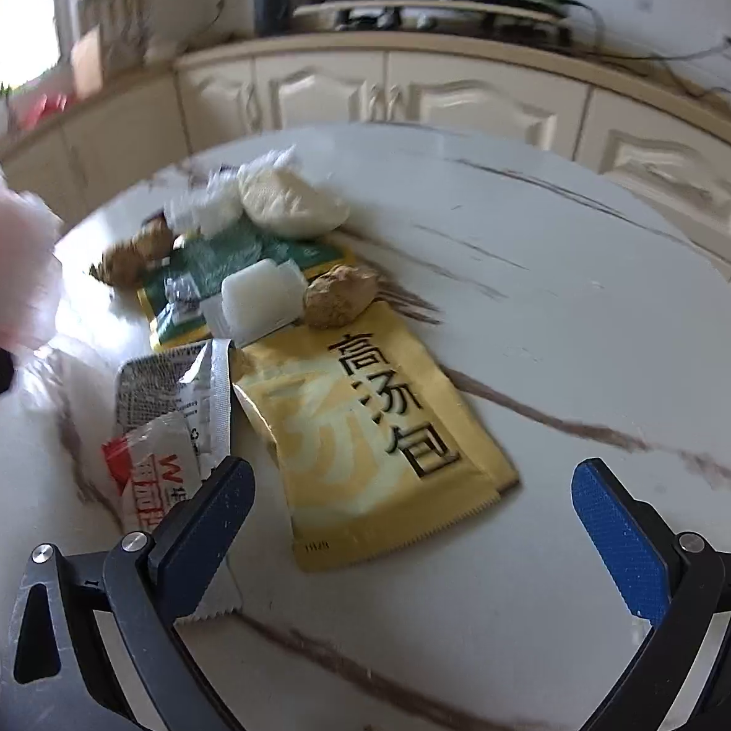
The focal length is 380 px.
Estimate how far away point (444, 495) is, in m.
0.124
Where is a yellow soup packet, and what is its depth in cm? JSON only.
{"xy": [384, 455], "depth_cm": 13.1}
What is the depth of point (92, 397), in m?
0.141
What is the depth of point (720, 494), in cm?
12.0
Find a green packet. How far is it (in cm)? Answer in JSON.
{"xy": [171, 293], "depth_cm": 17.3}
